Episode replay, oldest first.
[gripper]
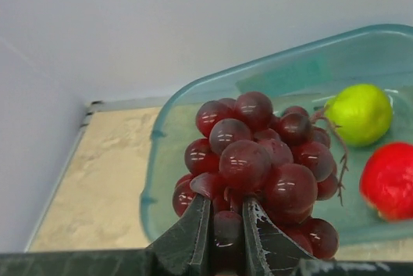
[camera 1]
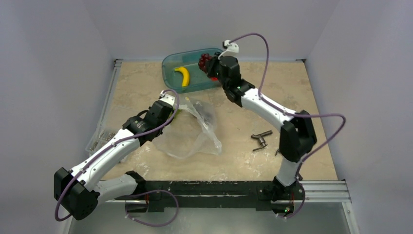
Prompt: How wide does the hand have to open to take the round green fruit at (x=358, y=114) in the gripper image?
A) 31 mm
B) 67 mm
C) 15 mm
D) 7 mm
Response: B

